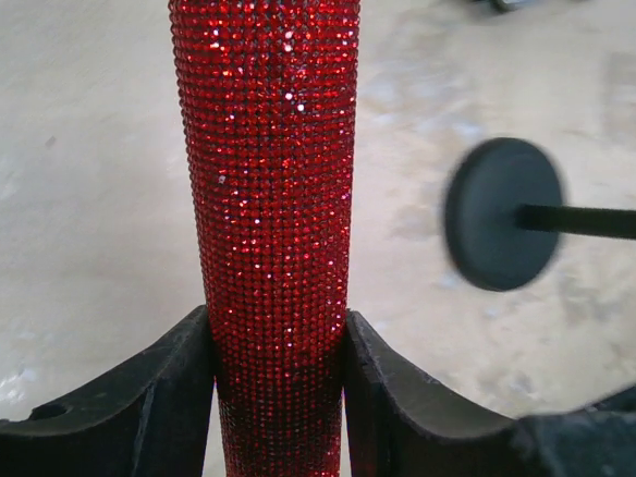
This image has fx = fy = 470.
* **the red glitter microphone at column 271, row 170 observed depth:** 96mm
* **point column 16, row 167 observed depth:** 209mm
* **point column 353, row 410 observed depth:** 103mm
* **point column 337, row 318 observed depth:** 121mm
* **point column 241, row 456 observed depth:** 135mm
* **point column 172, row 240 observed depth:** 243mm
